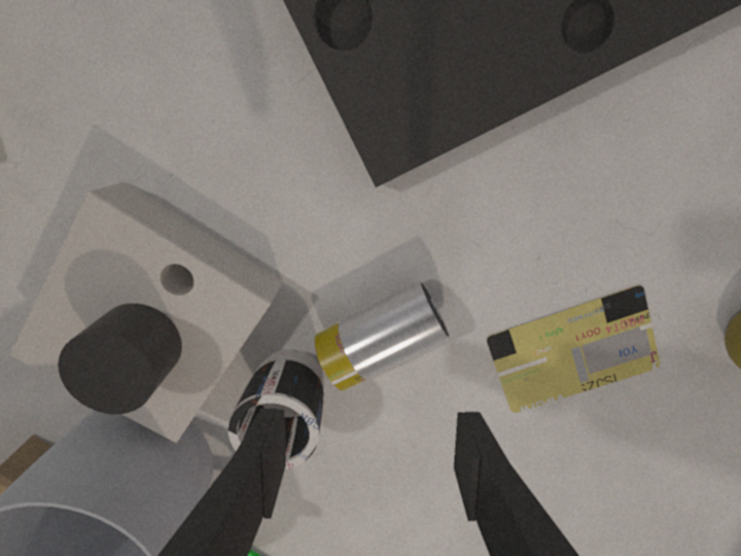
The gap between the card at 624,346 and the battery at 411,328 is 2.8 centimeters.
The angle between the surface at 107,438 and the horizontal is 87 degrees.
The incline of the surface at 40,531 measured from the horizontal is 87 degrees.
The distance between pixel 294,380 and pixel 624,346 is 17.9 centimeters.
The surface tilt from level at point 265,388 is 90 degrees.
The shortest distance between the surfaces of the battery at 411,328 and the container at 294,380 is 1.0 centimeters.
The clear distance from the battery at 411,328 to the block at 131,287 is 2.8 centimeters.
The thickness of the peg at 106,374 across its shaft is 4.0 centimeters.
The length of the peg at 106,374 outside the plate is 3.0 centimeters.
